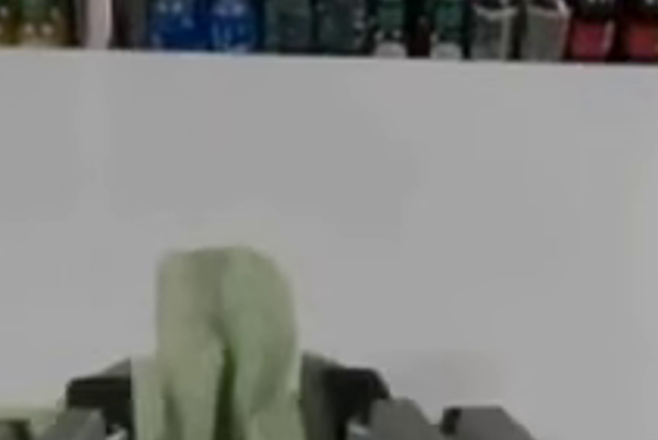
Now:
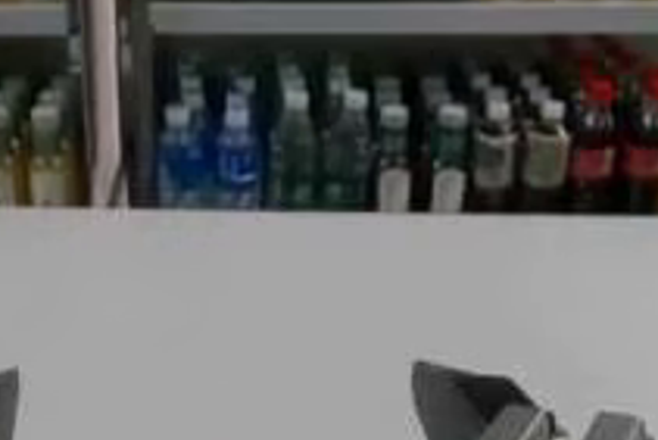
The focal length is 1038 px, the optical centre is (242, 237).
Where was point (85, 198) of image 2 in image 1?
hidden
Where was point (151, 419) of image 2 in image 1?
[135, 245]
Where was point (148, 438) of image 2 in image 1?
[131, 262]
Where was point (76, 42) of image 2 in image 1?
out of view
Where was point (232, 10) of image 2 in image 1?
out of view
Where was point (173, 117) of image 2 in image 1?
out of view
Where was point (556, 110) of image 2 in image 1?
out of view
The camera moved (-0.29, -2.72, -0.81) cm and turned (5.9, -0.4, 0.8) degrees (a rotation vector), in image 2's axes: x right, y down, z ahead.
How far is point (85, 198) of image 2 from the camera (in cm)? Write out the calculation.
Same point in image 1: hidden, so can't triangulate
Estimated depth ≈ 147.1 cm
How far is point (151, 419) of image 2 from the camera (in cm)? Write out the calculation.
Same point in image 1: (135, 245)
Lens distortion: small
Corrected for the turn = (135, 245) rotated by (-5.9, 0.4, -0.8) degrees = (143, 354)
Shift in y = 354 − 419 = -65 px
Pixels from centre = 354 − 237 = 117 px
Depth = (focal length × move down − pixels from centre × move ahead) ÷ shift = (1038 × (-2.72) − 117 × (-0.81)) ÷ (-65) = (-2823.36 − (-94.77)) ÷ (-65) = -2728.59 ÷ (-65) = 42.0 cm
